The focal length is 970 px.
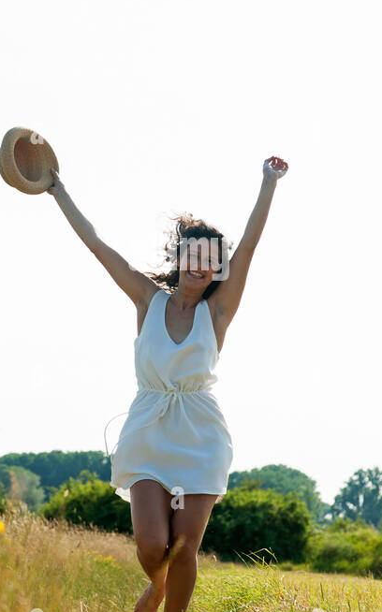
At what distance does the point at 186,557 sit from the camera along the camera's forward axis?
15.9ft

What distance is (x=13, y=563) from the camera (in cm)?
446

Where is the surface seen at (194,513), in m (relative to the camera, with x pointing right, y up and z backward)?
(0.02, -1.05, -4.91)

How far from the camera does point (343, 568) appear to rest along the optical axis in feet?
73.5

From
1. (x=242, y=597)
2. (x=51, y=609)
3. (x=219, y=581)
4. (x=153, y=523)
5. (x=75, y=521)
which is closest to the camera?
(x=51, y=609)

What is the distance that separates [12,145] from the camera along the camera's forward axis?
5.50 meters

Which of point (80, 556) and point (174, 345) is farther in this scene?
point (80, 556)

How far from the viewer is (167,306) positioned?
5362 millimetres

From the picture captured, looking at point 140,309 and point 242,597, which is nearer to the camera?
point 140,309

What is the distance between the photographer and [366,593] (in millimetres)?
6324

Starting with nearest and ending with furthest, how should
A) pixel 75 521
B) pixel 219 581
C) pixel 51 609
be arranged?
1. pixel 51 609
2. pixel 219 581
3. pixel 75 521

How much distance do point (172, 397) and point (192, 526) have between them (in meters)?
0.68

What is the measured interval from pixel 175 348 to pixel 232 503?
19.5 m

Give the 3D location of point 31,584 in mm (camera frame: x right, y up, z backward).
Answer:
(-698, -1219, -4253)

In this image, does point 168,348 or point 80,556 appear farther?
point 80,556

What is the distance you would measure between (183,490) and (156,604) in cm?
73

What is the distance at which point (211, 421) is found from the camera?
5107 millimetres

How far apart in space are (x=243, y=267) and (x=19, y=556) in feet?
6.30

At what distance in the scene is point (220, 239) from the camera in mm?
5414

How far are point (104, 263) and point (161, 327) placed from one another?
623 millimetres

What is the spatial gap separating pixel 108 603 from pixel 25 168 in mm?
2775

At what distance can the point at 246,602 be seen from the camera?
21.8 ft

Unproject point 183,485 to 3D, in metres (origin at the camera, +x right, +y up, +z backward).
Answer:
(-0.04, -0.91, -4.94)
